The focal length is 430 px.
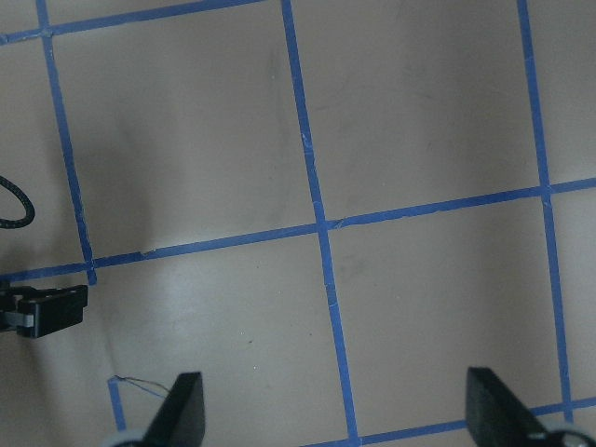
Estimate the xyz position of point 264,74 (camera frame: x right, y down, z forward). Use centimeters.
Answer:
(-3.6, -15.2, 44.0)

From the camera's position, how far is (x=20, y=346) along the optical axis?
0.460 meters

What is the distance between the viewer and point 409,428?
0.477m

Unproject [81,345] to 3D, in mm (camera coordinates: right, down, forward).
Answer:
(-233, 131, 461)

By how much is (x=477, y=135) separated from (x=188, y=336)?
1.214 ft

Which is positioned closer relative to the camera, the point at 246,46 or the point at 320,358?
the point at 246,46

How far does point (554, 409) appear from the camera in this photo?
0.478 m

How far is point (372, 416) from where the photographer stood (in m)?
0.475

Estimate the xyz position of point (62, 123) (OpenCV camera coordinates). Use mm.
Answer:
(-241, -102, 440)

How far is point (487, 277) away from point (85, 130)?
44.7cm

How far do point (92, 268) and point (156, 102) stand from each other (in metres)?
0.185

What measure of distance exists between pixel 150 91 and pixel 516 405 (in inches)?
16.77

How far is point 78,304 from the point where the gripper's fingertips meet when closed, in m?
0.295

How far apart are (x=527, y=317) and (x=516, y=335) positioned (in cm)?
2.4

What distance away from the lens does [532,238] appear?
18.13 inches

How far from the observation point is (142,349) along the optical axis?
463 millimetres

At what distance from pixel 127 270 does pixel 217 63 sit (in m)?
0.233

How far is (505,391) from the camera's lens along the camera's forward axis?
0.414 ft

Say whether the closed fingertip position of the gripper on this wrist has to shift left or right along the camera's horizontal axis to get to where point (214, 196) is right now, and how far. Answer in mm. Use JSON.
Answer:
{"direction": "left", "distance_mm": 100}

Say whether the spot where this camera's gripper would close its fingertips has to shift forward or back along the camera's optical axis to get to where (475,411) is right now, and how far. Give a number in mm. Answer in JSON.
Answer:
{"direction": "back", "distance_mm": 22}

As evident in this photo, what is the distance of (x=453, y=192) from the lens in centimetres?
45.4

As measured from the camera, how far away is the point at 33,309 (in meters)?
0.325

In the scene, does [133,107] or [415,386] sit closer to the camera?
[133,107]

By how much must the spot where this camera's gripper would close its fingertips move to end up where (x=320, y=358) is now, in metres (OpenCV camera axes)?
(0.011, 0.089, 0.308)
